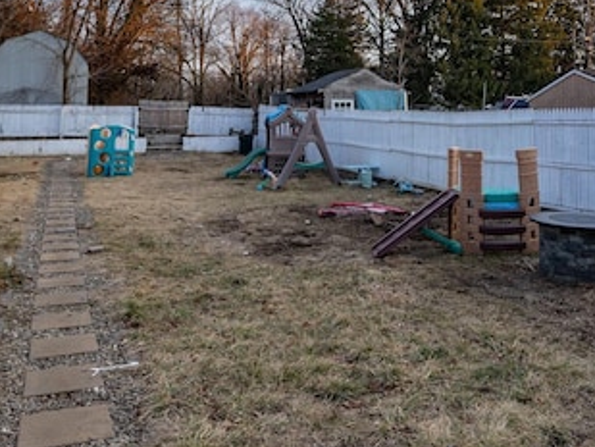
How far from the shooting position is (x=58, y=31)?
2734 centimetres

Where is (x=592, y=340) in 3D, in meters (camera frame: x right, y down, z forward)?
(2.08, 0.82, 4.07)

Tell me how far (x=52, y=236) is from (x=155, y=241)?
146 cm

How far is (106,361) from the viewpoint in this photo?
159 inches

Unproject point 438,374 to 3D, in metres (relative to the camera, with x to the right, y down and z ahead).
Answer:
(0.85, 0.91, 3.59)

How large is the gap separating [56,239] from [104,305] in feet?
10.5

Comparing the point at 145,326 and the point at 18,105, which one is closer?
the point at 145,326

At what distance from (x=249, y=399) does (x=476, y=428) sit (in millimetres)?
1219

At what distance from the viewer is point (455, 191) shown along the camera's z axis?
704cm

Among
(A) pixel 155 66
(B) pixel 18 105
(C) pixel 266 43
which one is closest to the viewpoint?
(B) pixel 18 105

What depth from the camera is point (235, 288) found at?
5645 millimetres

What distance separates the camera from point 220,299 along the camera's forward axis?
5.30 m

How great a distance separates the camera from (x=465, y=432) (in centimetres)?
286

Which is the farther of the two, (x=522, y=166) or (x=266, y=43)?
(x=266, y=43)

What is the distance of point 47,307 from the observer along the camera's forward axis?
528 centimetres

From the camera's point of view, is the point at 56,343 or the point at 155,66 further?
the point at 155,66

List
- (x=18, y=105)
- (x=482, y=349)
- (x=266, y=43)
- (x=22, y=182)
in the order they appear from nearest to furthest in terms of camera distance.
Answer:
(x=482, y=349), (x=22, y=182), (x=18, y=105), (x=266, y=43)

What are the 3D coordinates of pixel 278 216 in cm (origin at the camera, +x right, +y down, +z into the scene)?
(-26, -10, 971)

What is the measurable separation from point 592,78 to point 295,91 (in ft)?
45.3

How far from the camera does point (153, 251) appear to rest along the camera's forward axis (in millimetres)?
7299

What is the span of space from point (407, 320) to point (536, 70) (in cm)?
3402

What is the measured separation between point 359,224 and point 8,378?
5.72 metres

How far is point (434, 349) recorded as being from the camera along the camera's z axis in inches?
157
